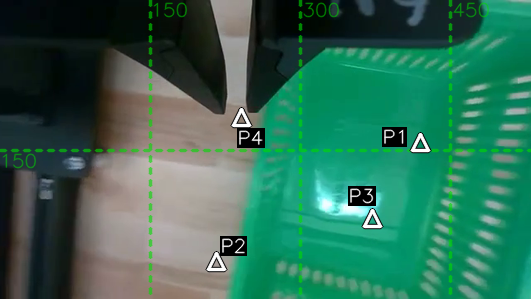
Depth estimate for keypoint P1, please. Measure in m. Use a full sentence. In this image, the depth of keypoint P1 is roughly 0.163 m.
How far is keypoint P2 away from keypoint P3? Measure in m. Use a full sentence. In the real scene, keypoint P2 and keypoint P3 are separated by 0.110 m, point to point.
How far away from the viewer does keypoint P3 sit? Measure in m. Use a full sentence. Keypoint P3 appears at a camera distance of 0.169 m.
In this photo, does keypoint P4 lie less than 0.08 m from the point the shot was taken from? no
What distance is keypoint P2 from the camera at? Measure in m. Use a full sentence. In camera coordinates, keypoint P2 has a depth of 0.188 m.
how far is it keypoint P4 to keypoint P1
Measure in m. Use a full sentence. Measured in 3D, the distance from keypoint P4 to keypoint P1 is 0.113 m.
